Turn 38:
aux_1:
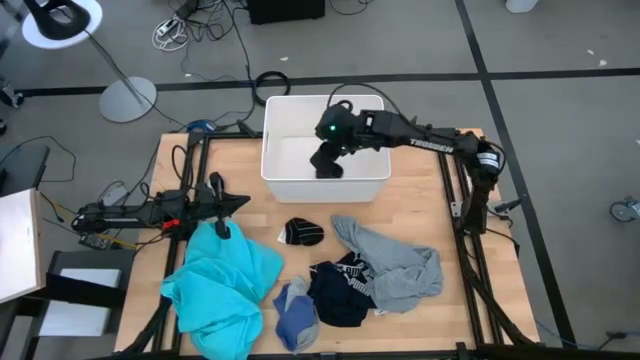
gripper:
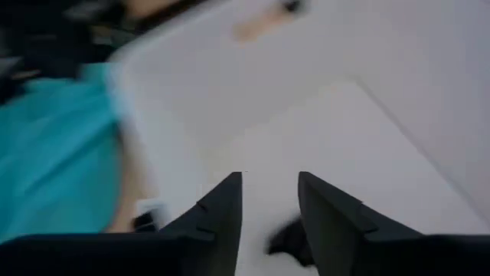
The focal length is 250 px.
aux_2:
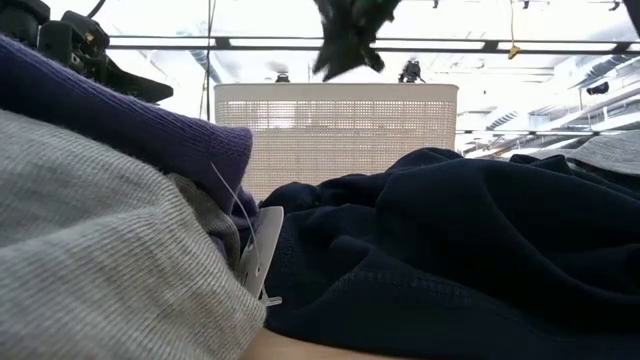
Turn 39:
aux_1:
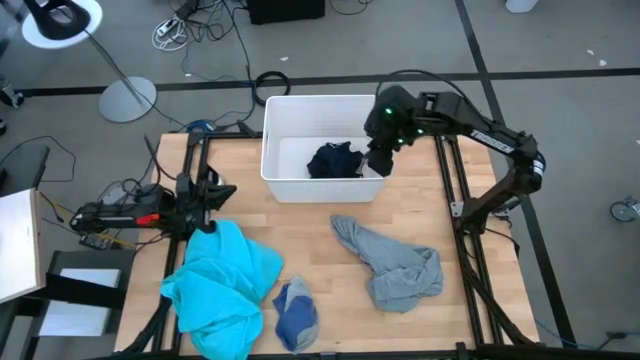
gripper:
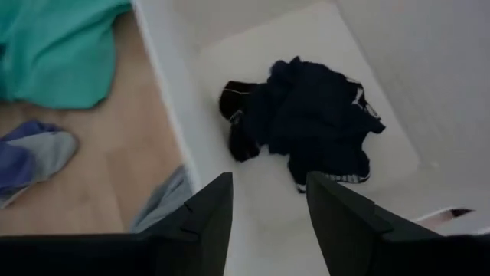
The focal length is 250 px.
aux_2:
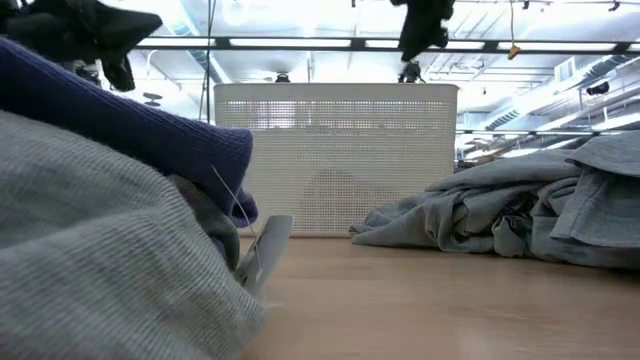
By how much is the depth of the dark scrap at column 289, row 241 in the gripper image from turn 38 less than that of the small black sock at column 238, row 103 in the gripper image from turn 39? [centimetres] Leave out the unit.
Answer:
8.2
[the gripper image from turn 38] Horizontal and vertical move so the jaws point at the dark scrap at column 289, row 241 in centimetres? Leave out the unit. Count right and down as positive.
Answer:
(4.3, 17.2)
